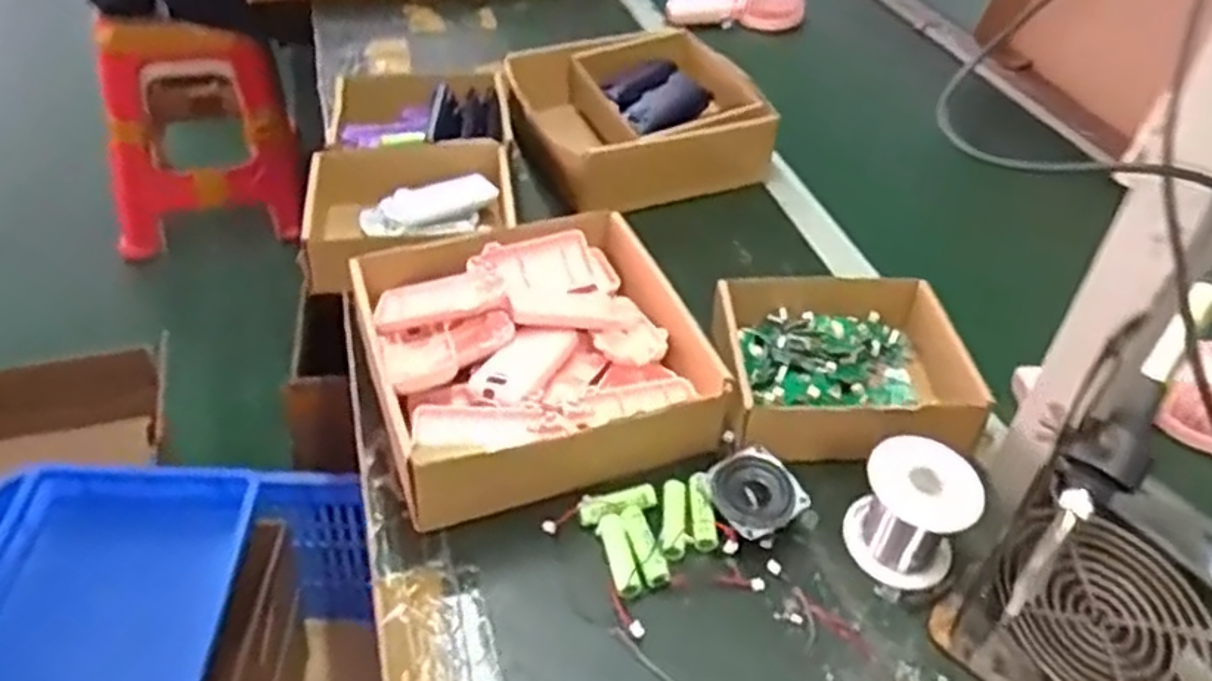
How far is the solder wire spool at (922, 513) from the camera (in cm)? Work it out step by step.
Edges: (949, 446), (872, 578)
Real span ≈ 9.3 cm
Span in pixels = √((949 - 872)² + (578 - 446)²) = 153 px
Focal length ≈ 900 px
Distance = focal length · real span / span in pixels = 900 · 9.3 / 153 = 54.7 cm
